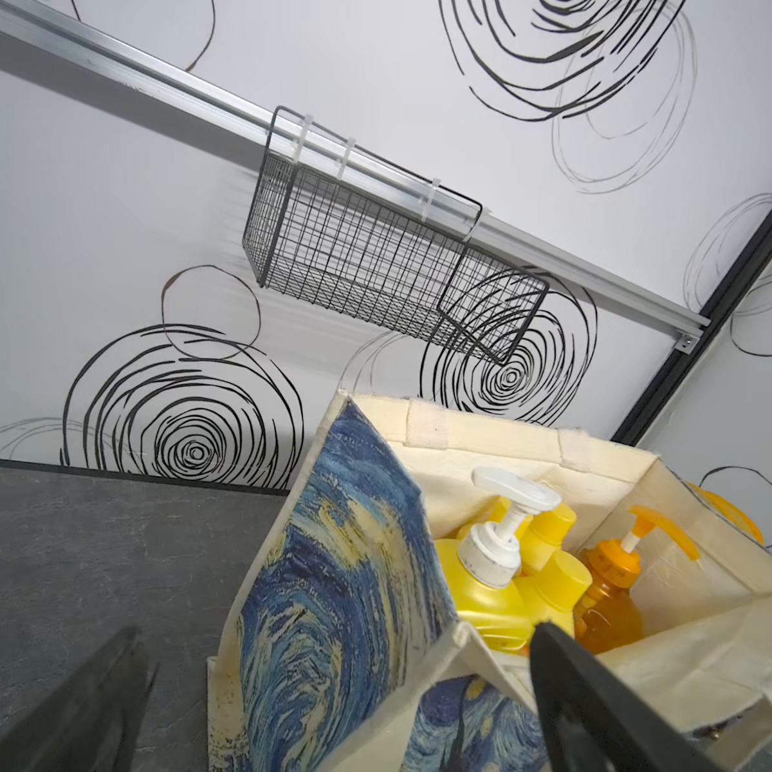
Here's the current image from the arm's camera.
### Should the gripper head left in the camera's view if it wants to get sideways closer to the yellow pump bottle at (x=608, y=615)?
No

### If this photo were flipped left-to-right, would the white pump at (x=488, y=553) be to the right or left of the yellow pump bottle at (x=608, y=615)?
Right

